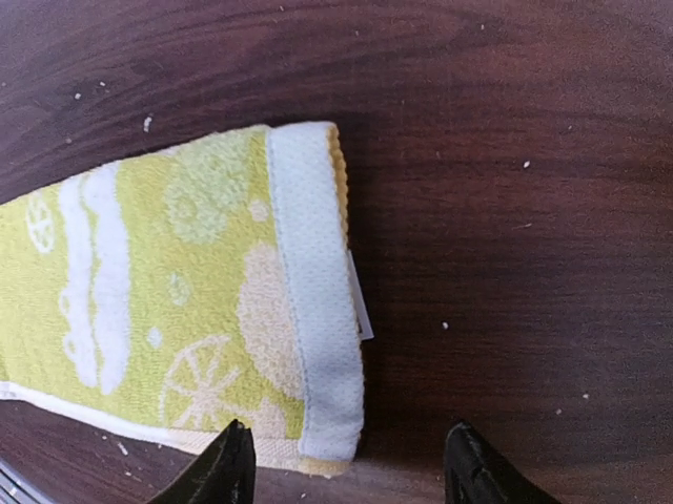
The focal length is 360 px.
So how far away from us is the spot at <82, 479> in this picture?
About 14.7 centimeters.
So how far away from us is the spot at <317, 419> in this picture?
About 10.6 centimeters.
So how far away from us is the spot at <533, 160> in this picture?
About 10.5 centimeters.
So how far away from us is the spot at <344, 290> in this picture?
About 10.1 centimeters.
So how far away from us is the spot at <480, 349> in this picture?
About 10.8 centimeters.
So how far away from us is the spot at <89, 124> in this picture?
About 14.2 centimeters.
